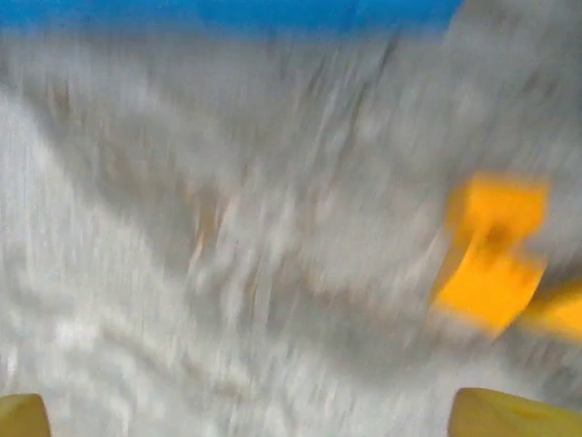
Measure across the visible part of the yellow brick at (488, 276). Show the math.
True size ≈ 3.4 cm
Endpoints: (469, 320), (501, 250)
Size in pixels = √((501 - 469)² + (320 - 250)²) = 77 px
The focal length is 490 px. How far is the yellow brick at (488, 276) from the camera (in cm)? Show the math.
Depth = focal length × true size / size in pixels = 490 × 3.4 / 77 = 21.6 cm
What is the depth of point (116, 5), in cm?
22.1
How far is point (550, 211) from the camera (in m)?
0.232
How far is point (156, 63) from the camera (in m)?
0.260
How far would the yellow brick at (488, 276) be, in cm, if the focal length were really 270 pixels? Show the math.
Depth = focal length × true size / size in pixels = 270 × 3.4 / 77 = 11.9 cm
